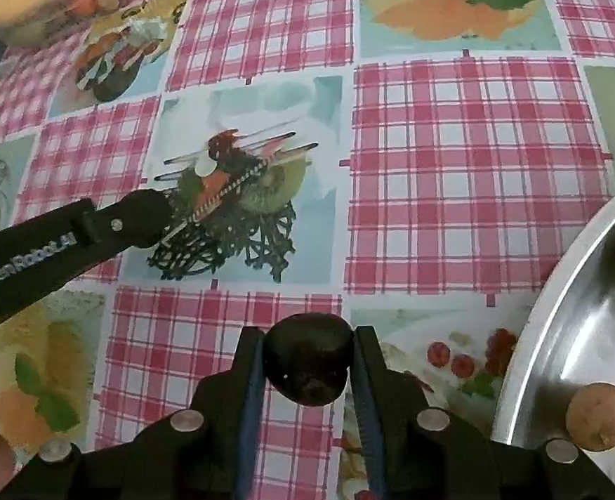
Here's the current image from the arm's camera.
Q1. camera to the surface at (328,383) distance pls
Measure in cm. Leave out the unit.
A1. 11.2

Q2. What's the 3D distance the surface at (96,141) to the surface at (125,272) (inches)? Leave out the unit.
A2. 4.2

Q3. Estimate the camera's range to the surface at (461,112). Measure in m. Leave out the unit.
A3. 0.194

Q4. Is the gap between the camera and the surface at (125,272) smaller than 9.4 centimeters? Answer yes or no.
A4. No.

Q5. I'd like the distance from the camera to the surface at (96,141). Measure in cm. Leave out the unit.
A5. 26.3

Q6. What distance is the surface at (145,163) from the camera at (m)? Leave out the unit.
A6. 0.242

